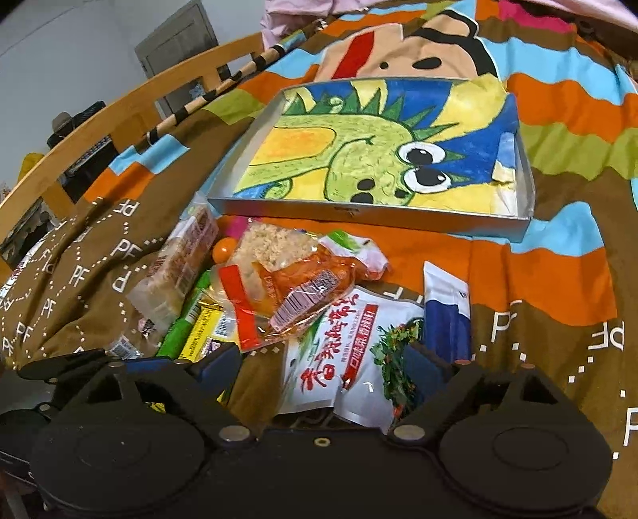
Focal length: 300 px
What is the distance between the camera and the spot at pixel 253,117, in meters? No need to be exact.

0.40

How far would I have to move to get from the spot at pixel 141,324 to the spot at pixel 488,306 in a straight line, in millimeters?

295

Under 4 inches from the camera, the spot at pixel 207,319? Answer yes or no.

no

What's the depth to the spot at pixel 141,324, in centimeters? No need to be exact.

24

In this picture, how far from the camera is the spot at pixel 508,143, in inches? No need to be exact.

10

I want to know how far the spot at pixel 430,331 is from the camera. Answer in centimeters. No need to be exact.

18

